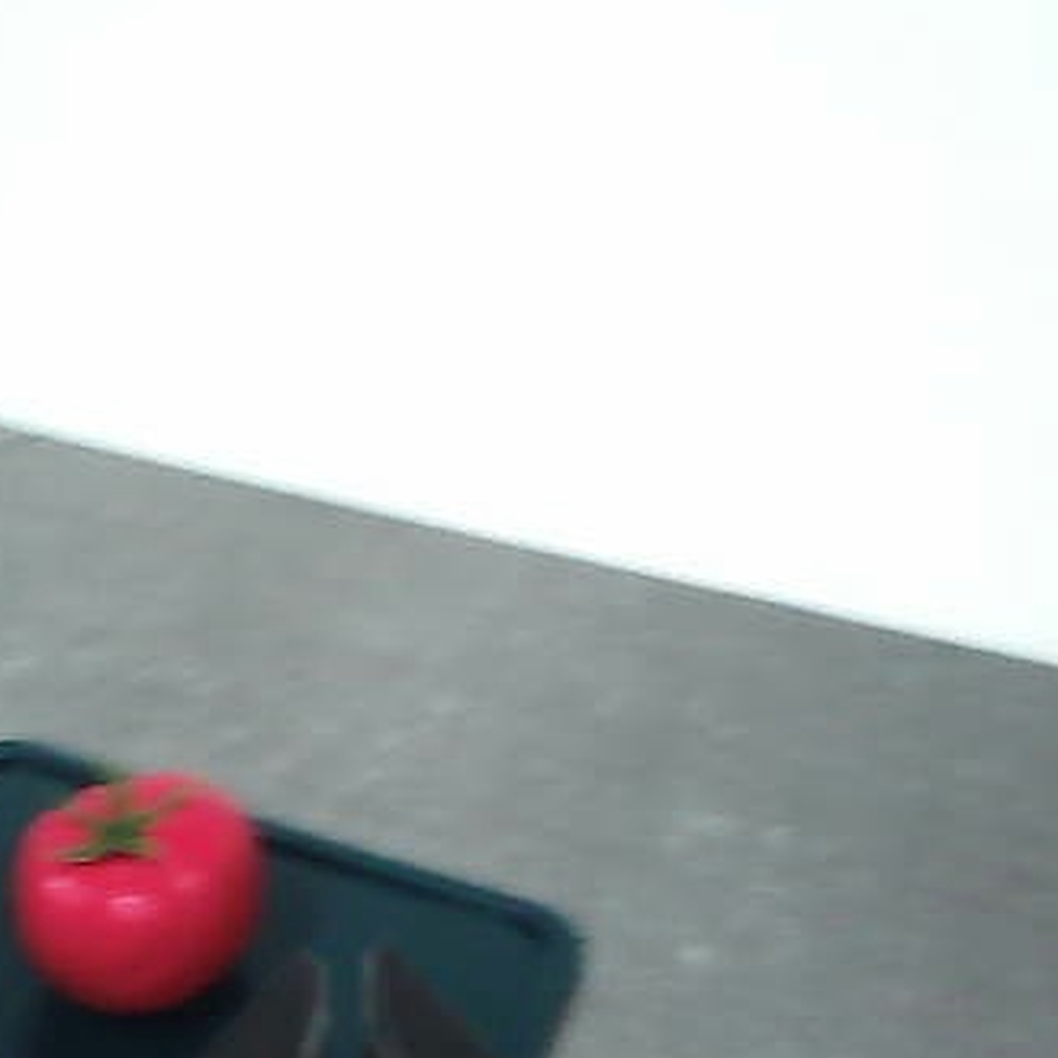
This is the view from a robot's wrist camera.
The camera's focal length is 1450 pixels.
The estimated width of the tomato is 3 inches.
